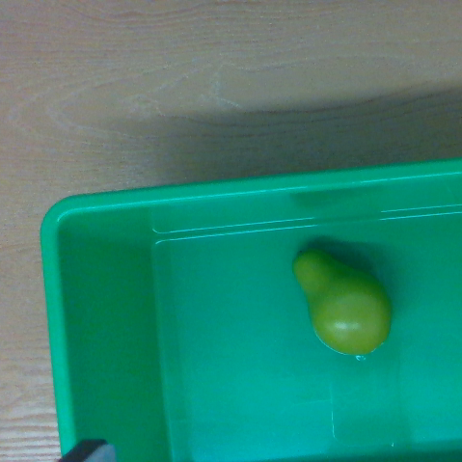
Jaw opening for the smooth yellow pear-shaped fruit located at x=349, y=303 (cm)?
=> 6.0cm
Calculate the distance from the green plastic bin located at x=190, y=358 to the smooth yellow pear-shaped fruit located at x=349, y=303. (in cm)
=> 15.8cm
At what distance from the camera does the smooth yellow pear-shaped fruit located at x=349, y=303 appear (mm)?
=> 450mm
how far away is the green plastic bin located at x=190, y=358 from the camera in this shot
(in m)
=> 0.513m
